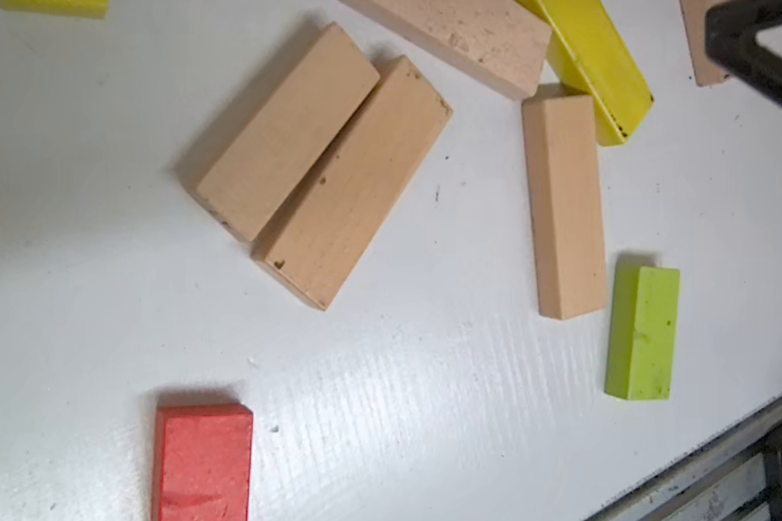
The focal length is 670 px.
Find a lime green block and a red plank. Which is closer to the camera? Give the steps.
Lime green block: at (648, 287), depth ≈ 31.1 cm
Red plank: at (203, 437), depth ≈ 21.5 cm
Comparison: 21.5 < 31.1
Closer: red plank
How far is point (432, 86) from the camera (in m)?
0.25
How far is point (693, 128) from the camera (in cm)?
33.9
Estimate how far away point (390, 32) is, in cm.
25.3
